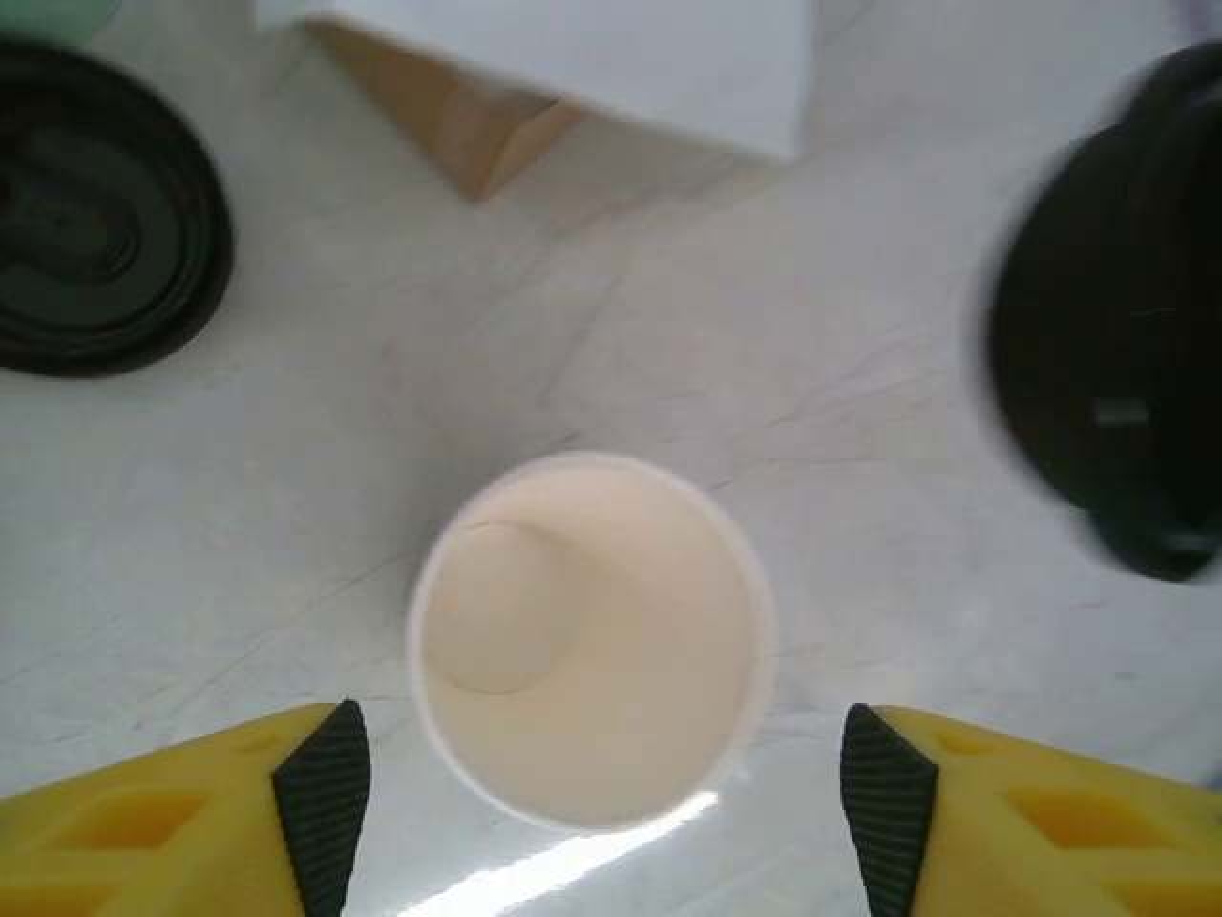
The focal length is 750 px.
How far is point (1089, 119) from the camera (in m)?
0.430
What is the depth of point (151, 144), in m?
0.221
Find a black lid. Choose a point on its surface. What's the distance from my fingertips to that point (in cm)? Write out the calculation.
Where the fingertips would meet: pixel (606, 744), depth: about 9.3 cm
Black lid: pixel (117, 230), depth: about 22.5 cm
Forward = object depth - fingertip depth = 22.5 - 9.3 = 13.2 cm
Right of the fingertips: about -14.7 cm
Down from the fingertips: about -10.5 cm
Distance = sqrt(forward^2 + right^2 + down^2) = sqrt(13.2^2 + (-14.7)^2 + (-10.5)^2) = 22.4 cm
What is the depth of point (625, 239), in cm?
31.0
